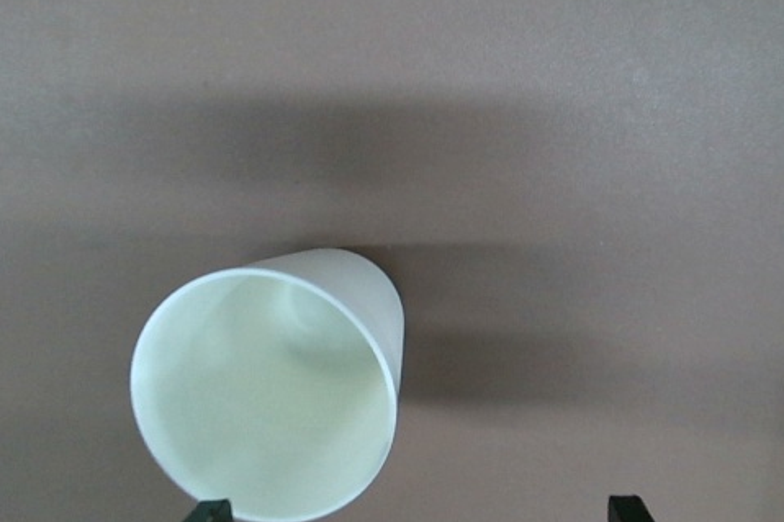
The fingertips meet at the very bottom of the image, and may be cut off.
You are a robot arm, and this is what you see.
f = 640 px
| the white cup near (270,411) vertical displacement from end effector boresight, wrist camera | 0.6 cm up. |
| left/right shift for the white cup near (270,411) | 5.5 cm left. |
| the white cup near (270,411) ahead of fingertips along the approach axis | 5.9 cm. |
